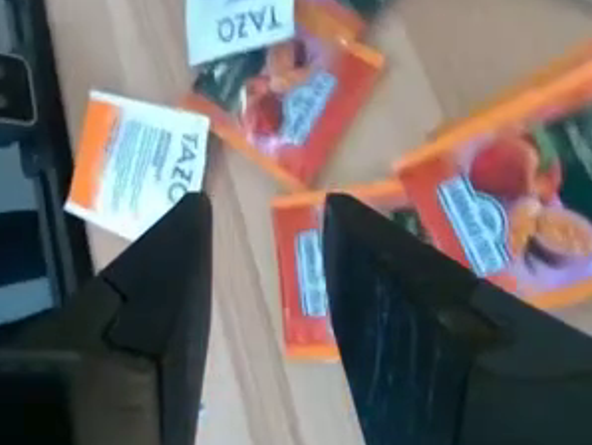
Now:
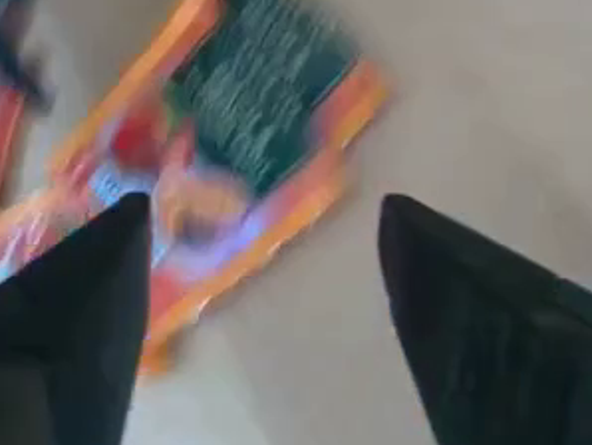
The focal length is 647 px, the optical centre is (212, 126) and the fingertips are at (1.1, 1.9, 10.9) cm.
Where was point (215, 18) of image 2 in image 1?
out of view
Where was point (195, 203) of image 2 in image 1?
[544, 233]
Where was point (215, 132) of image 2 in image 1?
[582, 179]
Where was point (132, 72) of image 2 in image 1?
[501, 108]
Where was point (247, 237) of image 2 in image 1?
out of view
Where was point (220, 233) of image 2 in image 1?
[565, 263]
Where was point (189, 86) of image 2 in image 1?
[563, 135]
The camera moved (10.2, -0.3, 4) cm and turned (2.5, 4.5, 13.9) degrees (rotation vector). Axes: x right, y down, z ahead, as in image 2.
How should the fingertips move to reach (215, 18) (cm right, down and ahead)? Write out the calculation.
Same point in image 1: out of view, so can't triangulate
Depth ~ 17.4 cm
Right of the camera = (x - centre x) * depth / focal length = (215 - 212) * 17.4 / 647 = 0.1 cm
Down from the camera = (y - centre y) * depth / focal length = (18 - 126) * 17.4 / 647 = -2.9 cm
Offset = (right, down, depth) - fingertips = (0.1, -2.9, 17.4) - (1.1, 1.9, 10.9) = (-1.0, -4.8, 6.5) cm
Is that point where the fingertips would close? no
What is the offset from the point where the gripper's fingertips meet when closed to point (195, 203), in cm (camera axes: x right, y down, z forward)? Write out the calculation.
Same point in image 1: (544, 233)
Lens distortion: small
With the camera's turn undone = (544, 233) rotated by (-2.5, -4.5, -13.9) degrees = (503, 183)
Disparity in x = 503 - 195 = 308 px
Pixels from centre = 503 - 212 = 291 px
Depth = (focal length * move right - pixels from centre * move ahead) / disparity = (647 * 10.2 - 291 * 4) / 308 = (6599.4 - 1164) / 308 = 5435.4 / 308 = 17.6 cm
Right of the camera = (x - centre x) * depth / focal length = (195 - 212) * 17.6 / 647 = -0.5 cm
Down from the camera = (y - centre y) * depth / focal length = (203 - 126) * 17.6 / 647 = 2.1 cm
Offset = (right, down, depth) - fingertips = (-0.5, 2.1, 17.6) - (1.1, 1.9, 10.9) = (-1.6, 0.2, 6.7) cm
Is that point where the fingertips would close? no
